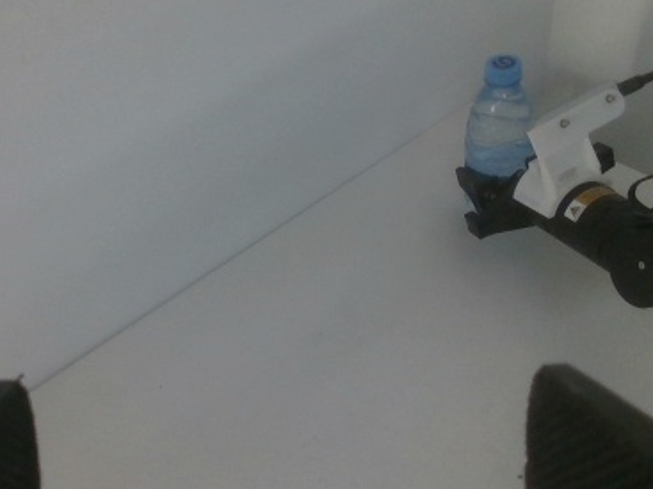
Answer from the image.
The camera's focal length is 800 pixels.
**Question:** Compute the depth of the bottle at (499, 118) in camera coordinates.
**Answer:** approximately 735 mm

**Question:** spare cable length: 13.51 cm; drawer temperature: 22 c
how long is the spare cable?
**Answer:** the spare cable is 13.51 cm long.

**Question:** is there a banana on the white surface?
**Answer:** no, there's no banana on it.

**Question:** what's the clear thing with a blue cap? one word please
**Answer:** bottle

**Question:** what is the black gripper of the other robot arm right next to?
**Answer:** a small water bottle

